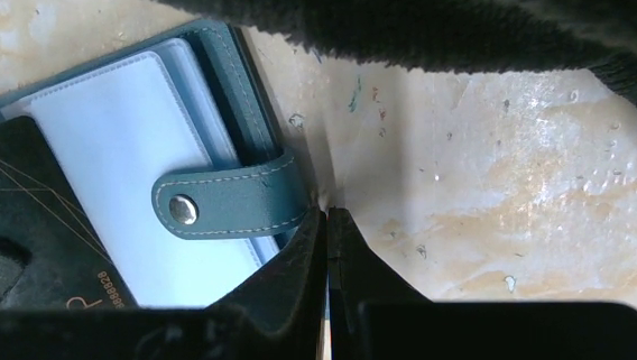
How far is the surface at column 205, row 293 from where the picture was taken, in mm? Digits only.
162
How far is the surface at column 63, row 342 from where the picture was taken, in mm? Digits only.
34
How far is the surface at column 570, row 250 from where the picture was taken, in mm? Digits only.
146
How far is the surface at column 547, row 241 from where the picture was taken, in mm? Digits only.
146
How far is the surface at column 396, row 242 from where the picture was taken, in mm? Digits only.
156
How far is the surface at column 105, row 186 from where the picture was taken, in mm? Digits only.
154
